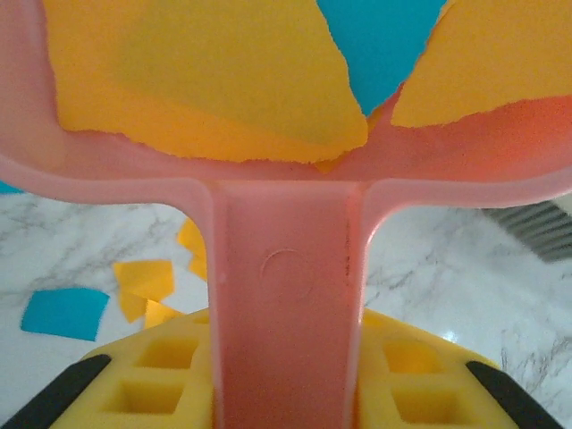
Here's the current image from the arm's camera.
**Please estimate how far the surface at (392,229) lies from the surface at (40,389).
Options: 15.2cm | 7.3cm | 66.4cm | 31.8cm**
31.8cm

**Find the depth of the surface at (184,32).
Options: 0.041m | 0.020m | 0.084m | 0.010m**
0.084m

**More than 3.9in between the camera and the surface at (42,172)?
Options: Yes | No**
No

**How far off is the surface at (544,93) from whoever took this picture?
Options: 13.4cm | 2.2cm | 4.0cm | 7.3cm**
7.3cm

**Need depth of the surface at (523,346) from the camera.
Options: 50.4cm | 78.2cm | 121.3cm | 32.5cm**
32.5cm

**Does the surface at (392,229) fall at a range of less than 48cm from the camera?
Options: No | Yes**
Yes

